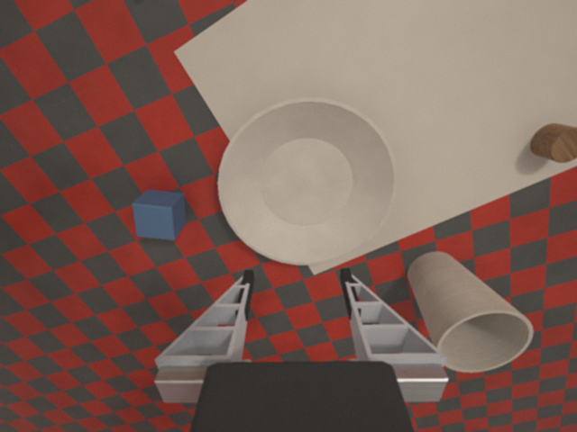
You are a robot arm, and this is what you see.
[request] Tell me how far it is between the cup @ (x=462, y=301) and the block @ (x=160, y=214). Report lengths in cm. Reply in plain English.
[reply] They're about 25.9 cm apart.
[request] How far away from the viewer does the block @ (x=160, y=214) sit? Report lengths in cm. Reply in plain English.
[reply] It's about 23.6 cm away.
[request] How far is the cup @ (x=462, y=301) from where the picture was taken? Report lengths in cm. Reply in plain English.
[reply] 22.2 cm or so.
